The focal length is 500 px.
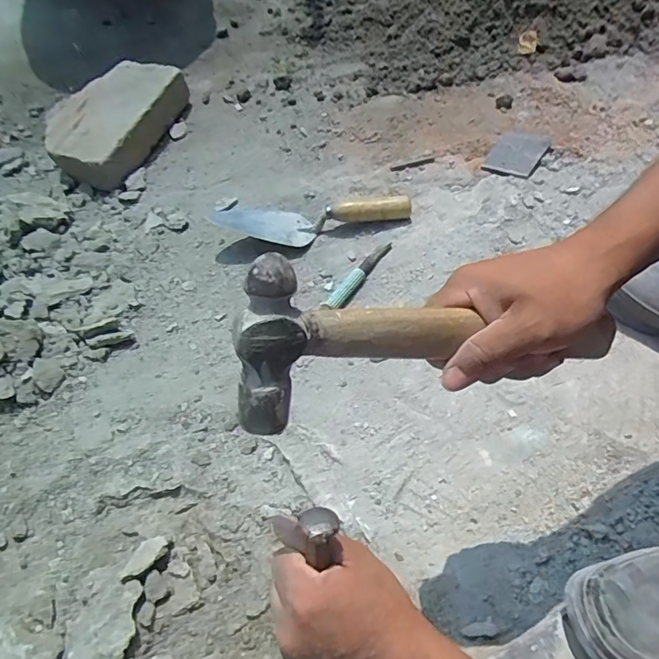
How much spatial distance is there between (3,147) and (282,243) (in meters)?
0.725

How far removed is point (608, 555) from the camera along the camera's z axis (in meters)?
0.472

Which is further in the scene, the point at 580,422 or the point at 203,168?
the point at 203,168

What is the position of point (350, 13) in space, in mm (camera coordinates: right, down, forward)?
(51, -783, 1252)

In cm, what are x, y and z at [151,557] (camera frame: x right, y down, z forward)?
(-18.1, 23.1, 51.2)

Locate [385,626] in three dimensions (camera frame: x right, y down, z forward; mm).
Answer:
(33, 177, 300)

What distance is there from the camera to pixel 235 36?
1.261m

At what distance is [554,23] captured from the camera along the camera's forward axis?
1.101 metres

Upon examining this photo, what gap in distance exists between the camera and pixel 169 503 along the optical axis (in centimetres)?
57.1

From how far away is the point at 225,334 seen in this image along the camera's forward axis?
0.700 m

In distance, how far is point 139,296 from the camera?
77.1 cm

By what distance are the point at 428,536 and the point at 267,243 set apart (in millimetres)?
484

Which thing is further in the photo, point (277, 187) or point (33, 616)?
point (277, 187)

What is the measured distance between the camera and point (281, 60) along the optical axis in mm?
1171

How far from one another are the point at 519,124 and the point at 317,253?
19.73 inches

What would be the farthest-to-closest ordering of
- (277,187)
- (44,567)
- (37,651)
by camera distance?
(277,187)
(44,567)
(37,651)

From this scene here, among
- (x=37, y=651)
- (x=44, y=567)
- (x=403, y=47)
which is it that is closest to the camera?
(x=37, y=651)

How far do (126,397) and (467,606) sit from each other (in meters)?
0.459

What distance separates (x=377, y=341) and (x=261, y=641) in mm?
371

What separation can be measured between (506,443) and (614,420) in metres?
0.118

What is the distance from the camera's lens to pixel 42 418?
626 mm

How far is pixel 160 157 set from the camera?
3.311ft

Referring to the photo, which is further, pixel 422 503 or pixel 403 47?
pixel 403 47
